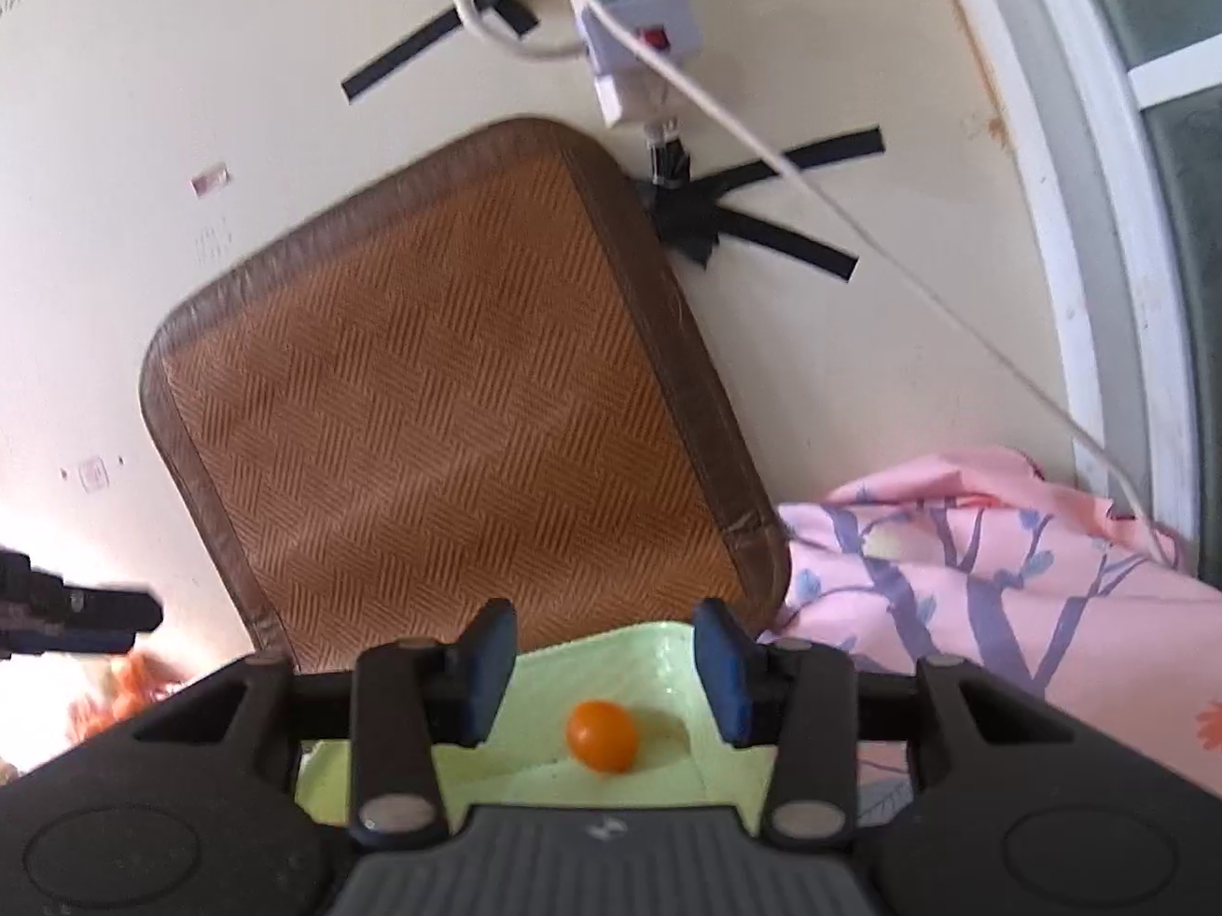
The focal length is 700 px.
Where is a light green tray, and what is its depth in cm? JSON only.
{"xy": [665, 645], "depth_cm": 29.4}
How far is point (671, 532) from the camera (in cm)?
43.1
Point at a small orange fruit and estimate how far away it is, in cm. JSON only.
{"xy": [602, 736], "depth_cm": 28.3}
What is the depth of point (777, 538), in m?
0.419
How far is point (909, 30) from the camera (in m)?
0.387
